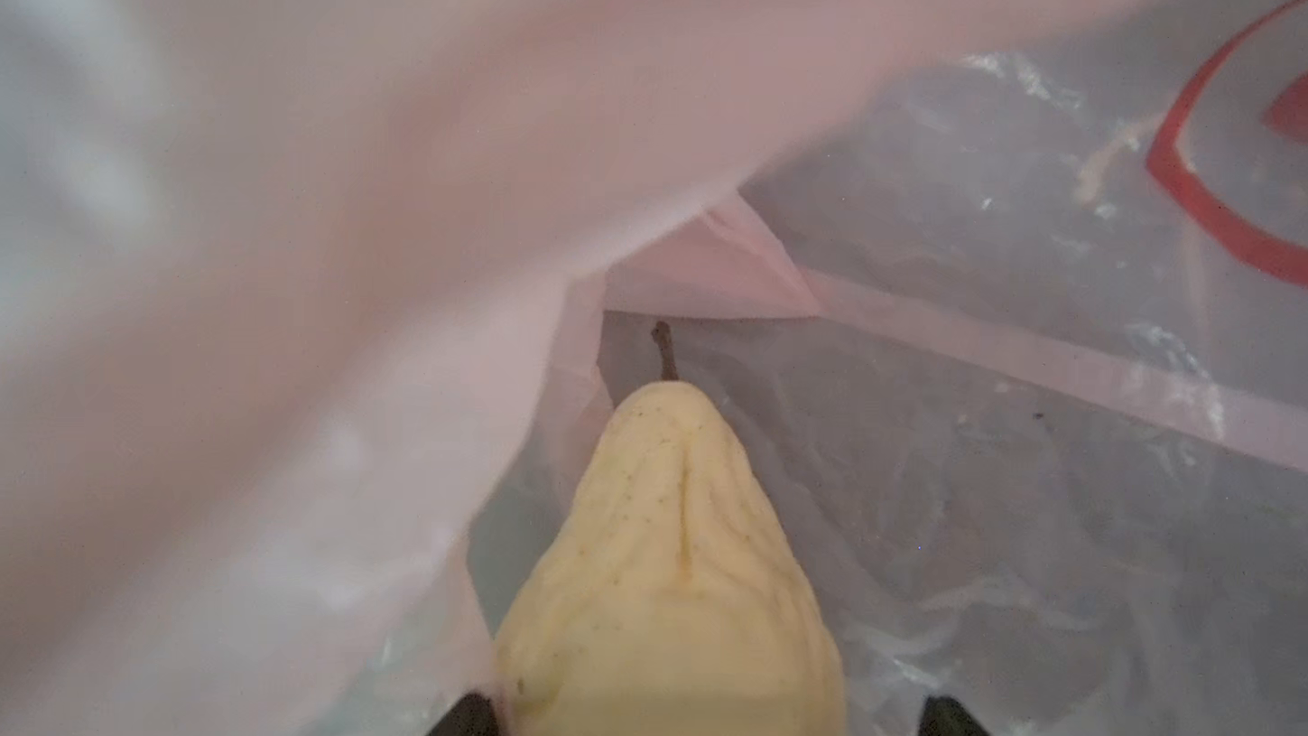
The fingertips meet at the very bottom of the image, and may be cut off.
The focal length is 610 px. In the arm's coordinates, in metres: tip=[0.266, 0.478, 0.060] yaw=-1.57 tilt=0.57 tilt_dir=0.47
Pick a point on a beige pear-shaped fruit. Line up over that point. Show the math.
Beige pear-shaped fruit: at (681, 565)
Where the gripper would land: (722, 723)
Error right in the picture ≈ -0.003 m
Error up in the picture ≈ 0.026 m
Picture right, in the arm's axes = (cos(yaw), sin(yaw)) = (cos(-1.57), sin(-1.57)) = (0.001, -1.000)
Picture up, in the arm's axes = (-sin(yaw), cos(yaw)) = (1.000, 0.001)
Move = error right * picture right + error up * picture up = -0.003 * (0.001, -1.000) + 0.026 * (1.000, 0.001) = (0.026, 0.003) m
Target = tip + move = (0.266, 0.478) + (0.026, 0.003) = (0.292, 0.481) m
Length of the move = sqrt(0.026^2 + 0.003^2) = 0.026 m
Lined up already (within 0.02 m)? 0.026 >= 0.02, so no
